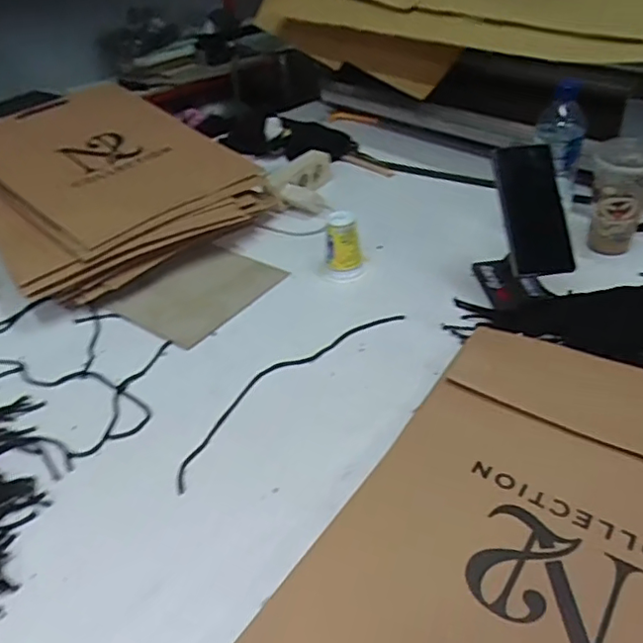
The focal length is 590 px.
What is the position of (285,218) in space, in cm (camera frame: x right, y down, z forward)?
(-6.2, -17.7, 101.0)

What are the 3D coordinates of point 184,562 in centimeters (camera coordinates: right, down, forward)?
(-12.1, 21.3, 52.2)

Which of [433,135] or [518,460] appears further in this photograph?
[433,135]

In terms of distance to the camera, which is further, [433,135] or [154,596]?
[433,135]

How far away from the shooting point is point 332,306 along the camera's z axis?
806 mm

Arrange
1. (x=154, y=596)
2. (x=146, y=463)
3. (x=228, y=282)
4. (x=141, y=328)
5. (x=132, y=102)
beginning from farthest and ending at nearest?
(x=132, y=102) > (x=228, y=282) > (x=141, y=328) > (x=146, y=463) > (x=154, y=596)

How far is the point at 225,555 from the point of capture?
0.526 m

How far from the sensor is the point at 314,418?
0.637m

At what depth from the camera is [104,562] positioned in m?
0.527

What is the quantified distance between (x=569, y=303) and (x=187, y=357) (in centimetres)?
49.0

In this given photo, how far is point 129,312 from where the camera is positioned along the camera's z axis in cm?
80.4

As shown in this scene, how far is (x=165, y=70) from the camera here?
6.619 ft

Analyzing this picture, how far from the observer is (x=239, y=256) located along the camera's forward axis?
3.026 ft

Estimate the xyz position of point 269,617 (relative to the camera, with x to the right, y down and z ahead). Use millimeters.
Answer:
(-40, 226, 450)

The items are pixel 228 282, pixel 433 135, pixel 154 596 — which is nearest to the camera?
pixel 154 596

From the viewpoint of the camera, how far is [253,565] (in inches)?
20.46

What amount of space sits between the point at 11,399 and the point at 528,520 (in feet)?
1.913

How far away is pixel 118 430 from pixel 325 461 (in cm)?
23.3

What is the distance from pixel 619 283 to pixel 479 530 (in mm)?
450

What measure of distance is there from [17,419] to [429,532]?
47.4 centimetres

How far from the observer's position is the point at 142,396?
0.684m

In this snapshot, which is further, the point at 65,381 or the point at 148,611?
the point at 65,381

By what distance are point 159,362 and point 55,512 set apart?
217 millimetres
